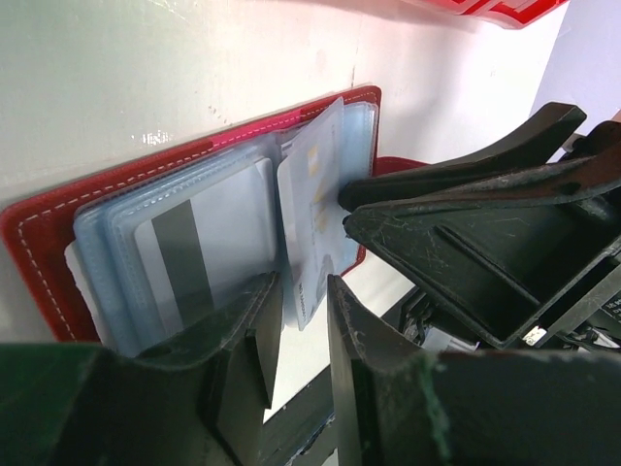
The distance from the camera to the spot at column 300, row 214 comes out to 5.9 inches.
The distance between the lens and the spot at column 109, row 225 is 3.7 inches.
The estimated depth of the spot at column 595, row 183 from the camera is 5.1 inches.
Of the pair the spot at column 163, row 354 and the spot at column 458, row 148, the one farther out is the spot at column 458, row 148.
